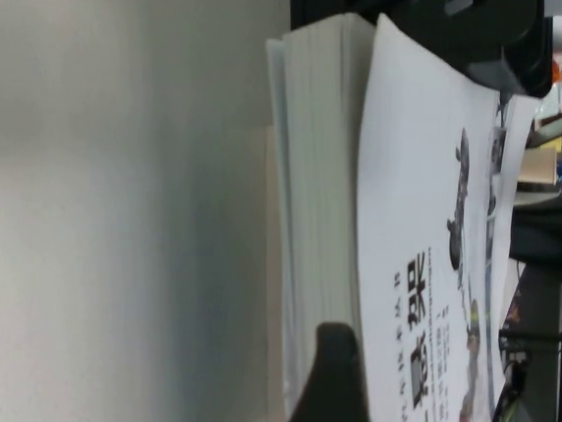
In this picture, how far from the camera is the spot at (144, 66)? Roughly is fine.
Roughly 19 centimetres
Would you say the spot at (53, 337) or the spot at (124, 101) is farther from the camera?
The spot at (124, 101)
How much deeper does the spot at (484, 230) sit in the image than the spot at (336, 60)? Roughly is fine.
Roughly 18 centimetres
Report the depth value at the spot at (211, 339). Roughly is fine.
Roughly 22 centimetres
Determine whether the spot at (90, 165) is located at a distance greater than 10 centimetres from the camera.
Yes
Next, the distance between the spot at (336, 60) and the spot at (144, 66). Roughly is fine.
Roughly 7 centimetres
